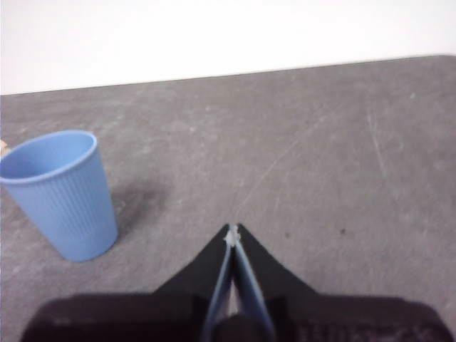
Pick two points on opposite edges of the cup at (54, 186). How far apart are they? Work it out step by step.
Physical size ≈ 12.0 cm
Endpoints: (42, 136), (73, 260)
Size in the image = sqrt((73 - 42)^2 + (260 - 136)^2) = 128 px
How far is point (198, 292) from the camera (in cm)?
7.9
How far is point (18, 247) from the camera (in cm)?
33.4
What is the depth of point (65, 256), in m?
0.304
